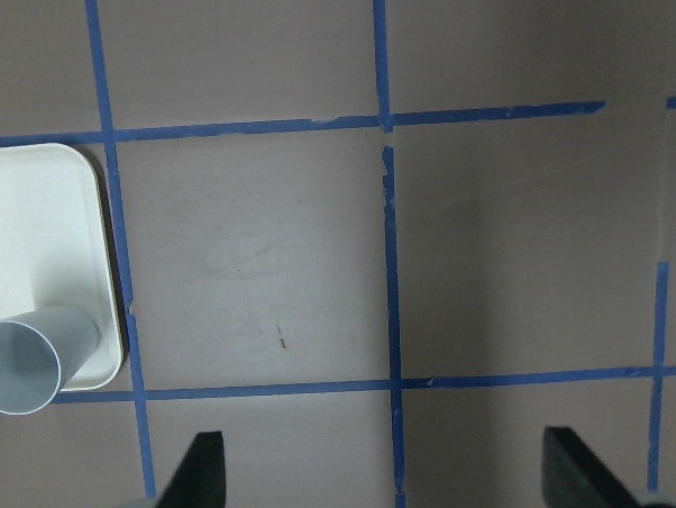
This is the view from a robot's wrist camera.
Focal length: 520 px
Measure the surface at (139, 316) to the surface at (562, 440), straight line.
42.2 centimeters
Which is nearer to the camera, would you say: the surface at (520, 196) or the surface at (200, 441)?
the surface at (200, 441)
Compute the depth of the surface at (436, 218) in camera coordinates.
46.0 centimeters
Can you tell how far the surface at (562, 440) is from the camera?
13.5 centimeters
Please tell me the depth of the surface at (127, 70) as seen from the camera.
44.2 centimeters
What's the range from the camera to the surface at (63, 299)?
47.7 centimeters
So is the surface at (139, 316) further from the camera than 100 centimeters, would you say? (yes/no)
no
